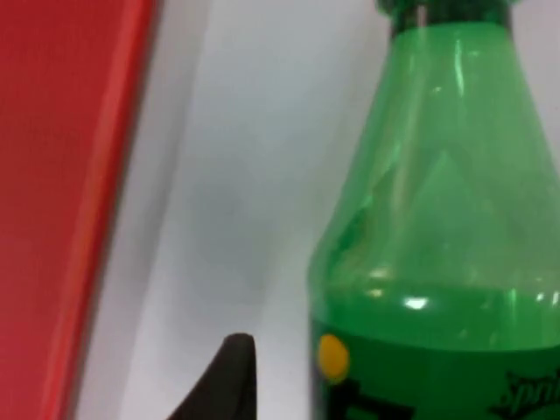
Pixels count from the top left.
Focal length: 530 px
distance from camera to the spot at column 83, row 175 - 15.0 cm
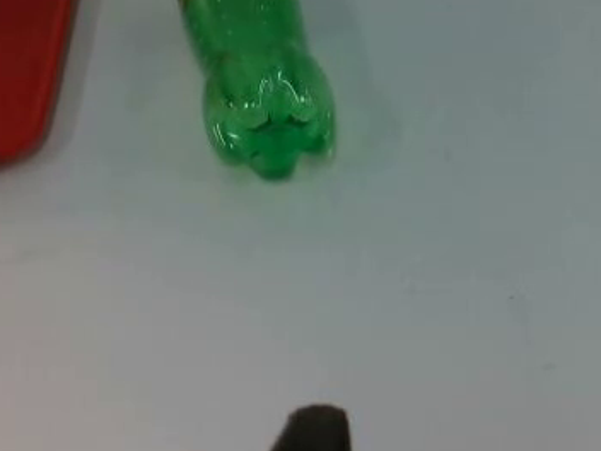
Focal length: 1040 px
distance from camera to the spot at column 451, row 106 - 52.8 cm
